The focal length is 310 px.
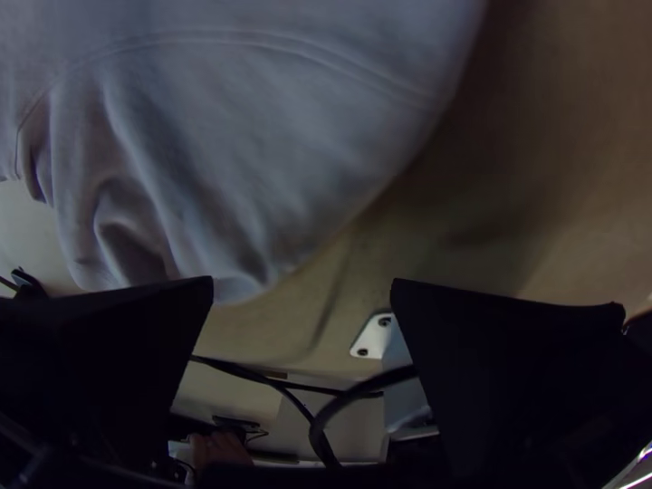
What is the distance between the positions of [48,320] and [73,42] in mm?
93

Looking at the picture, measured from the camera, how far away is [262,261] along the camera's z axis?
126 mm

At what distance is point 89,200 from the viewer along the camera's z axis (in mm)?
103

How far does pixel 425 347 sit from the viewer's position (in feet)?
0.301

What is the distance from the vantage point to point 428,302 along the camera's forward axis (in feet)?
0.290

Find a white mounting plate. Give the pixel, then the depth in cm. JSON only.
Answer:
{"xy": [371, 336], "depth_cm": 18.3}

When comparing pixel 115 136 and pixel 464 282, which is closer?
pixel 115 136

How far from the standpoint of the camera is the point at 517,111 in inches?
3.33

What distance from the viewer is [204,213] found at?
112 mm

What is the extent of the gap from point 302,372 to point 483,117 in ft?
0.707

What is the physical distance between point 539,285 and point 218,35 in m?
0.197

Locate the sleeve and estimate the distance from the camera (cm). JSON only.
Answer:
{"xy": [169, 208], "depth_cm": 11.1}

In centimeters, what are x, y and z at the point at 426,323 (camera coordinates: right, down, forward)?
(3.1, 2.5, 9.1)

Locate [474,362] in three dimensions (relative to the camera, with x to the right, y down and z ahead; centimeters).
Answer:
(3.7, 3.0, 6.7)

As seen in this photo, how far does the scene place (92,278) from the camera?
12.5 cm

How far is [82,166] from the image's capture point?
0.308ft

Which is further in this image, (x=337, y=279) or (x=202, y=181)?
(x=337, y=279)

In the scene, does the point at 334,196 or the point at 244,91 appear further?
the point at 334,196

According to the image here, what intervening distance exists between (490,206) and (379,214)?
0.047 metres
